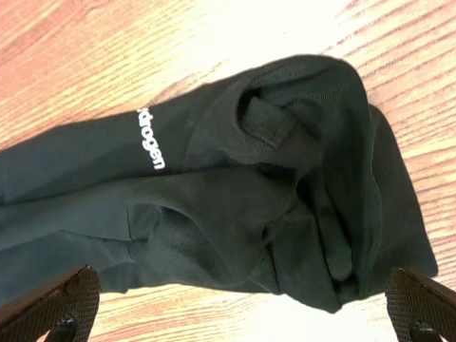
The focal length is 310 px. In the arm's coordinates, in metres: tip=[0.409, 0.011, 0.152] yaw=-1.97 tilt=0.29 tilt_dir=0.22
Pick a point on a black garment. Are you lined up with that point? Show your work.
Black garment: at (275, 210)
Where the gripper would land: (275, 180)
Offset right in the picture ≈ 0.002 m
Offset up in the picture ≈ -0.022 m
Picture right, in the arm's axes = (cos(yaw), sin(yaw)) = (cos(-1.97), sin(-1.97)) = (-0.389, -0.921)
Picture up, in the arm's axes = (-sin(yaw), cos(yaw)) = (0.921, -0.389)
Move = offset right × picture right + offset up × picture up = 0.002 × (-0.389, -0.921) + (-0.022) × (0.921, -0.389) = (-0.021, 0.007) m
Target = tip + move = (0.409, 0.011) + (-0.021, 0.007) = (0.388, 0.018) m
Length of the move = √((-0.021)² + 0.007²) = 0.022 m
Lined up (within 0.02 m)? 0.022 ≥ 0.02, so no
